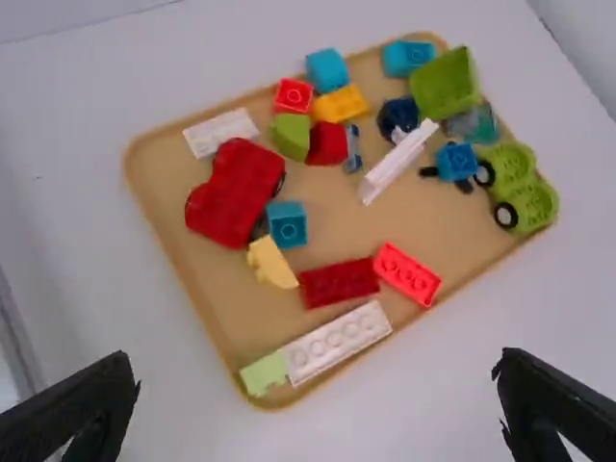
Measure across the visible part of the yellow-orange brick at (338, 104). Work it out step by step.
Actual size ≈ 3.1 cm
Edge pixels: (333, 92), (344, 120)
Size in pixels = √((344 - 333)² + (120 - 92)²) = 30 px
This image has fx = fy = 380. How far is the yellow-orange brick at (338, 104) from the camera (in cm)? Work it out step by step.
Depth = focal length · actual size / size in pixels = 380 · 3.1 / 30 = 39.3 cm
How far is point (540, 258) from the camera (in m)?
0.393
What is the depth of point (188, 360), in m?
0.301
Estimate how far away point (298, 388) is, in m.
0.303
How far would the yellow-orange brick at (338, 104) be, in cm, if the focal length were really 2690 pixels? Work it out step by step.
Depth = focal length · actual size / size in pixels = 2690 · 3.1 / 30 = 278.0 cm
